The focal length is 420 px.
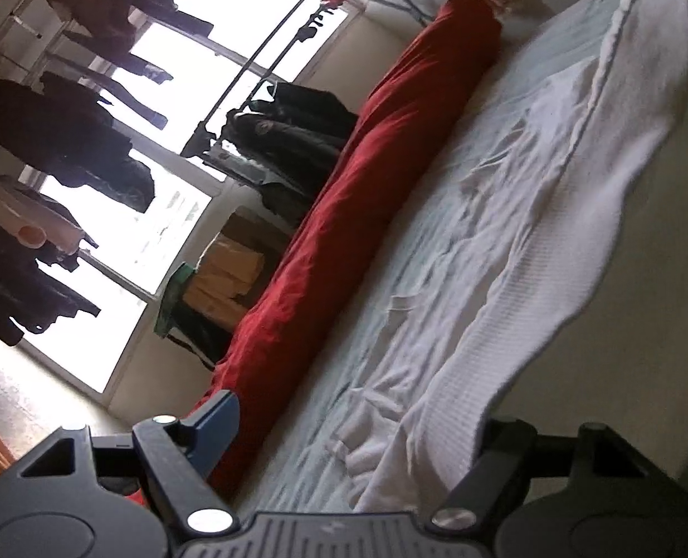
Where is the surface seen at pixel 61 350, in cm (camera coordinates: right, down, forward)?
(-184.9, 44.7, 222.2)

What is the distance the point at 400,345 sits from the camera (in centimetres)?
36.6

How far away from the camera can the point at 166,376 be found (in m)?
2.295

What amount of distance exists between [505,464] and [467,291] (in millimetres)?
234

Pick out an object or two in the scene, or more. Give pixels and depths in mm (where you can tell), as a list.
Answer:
- bed (382, 271)
- white waffle-knit garment (531, 237)
- long red rolled blanket (382, 148): 691 mm

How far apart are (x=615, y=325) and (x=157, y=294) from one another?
247.4cm

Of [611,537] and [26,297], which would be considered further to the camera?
[26,297]

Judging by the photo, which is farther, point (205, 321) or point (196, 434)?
point (205, 321)

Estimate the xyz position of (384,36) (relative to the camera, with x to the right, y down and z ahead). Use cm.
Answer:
(27.3, -159.8, 237.9)

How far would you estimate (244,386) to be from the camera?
2.115 ft

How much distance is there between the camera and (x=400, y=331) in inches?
15.04

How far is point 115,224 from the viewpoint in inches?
88.13

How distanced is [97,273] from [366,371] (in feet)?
7.879

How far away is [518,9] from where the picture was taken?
153.1 cm

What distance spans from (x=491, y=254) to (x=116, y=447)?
0.277 meters

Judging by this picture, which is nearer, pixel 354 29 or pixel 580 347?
pixel 580 347

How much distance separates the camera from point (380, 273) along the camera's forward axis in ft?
1.923

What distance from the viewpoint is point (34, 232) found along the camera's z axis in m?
1.222
